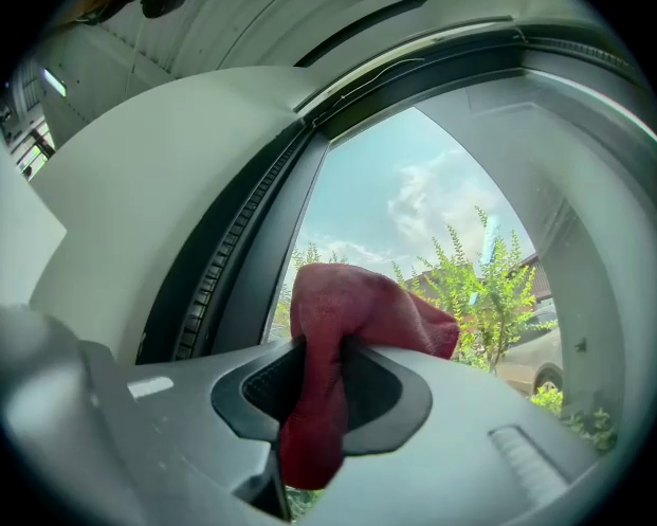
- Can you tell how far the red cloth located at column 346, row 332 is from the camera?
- 98 mm
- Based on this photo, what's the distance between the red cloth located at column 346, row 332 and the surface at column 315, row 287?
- 37 mm
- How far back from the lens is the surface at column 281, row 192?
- 248 mm
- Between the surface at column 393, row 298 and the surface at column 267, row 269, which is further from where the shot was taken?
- The surface at column 267, row 269
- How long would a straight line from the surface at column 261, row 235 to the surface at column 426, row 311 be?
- 206 mm
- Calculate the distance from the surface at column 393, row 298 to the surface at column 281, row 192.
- 238 mm
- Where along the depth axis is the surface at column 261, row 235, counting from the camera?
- 207 mm
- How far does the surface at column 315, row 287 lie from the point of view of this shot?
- 112 mm
